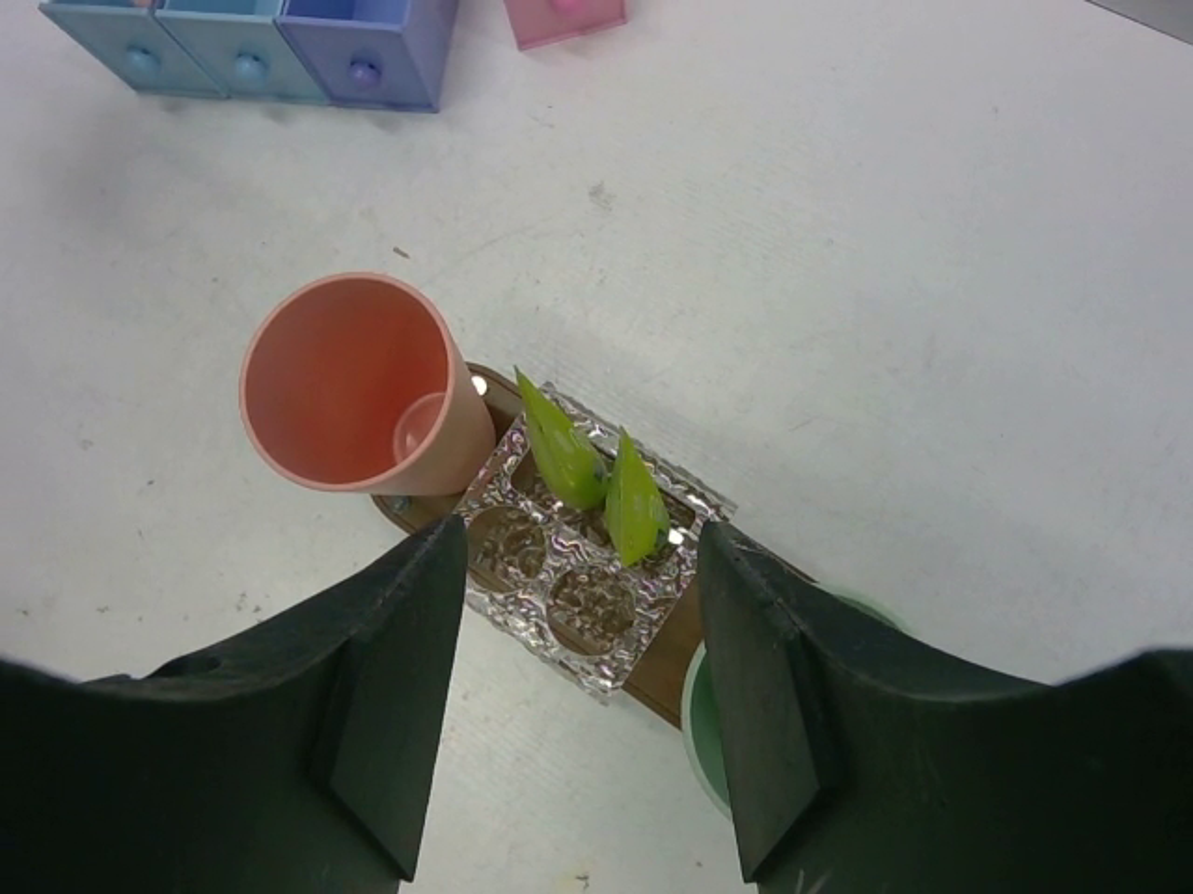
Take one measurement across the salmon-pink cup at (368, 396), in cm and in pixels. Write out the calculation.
Physical size ≈ 8.7 cm
Edges: (368, 274), (368, 492)
Size in pixels = 492 - 274 = 218 px
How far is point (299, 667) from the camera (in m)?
0.07
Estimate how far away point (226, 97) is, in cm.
49.1
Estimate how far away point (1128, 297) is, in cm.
40.9
